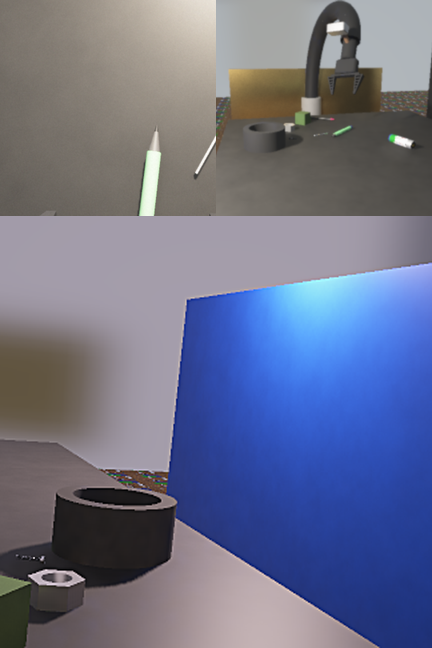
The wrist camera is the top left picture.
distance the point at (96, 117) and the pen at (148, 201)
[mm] Roughly 77 mm
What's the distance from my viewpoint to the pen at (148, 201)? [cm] Roughly 25.9 cm
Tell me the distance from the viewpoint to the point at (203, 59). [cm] Roughly 29.1 cm
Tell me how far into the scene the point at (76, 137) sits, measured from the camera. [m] Roughly 0.292 m
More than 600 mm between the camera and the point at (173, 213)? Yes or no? No
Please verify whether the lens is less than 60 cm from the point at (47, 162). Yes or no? Yes
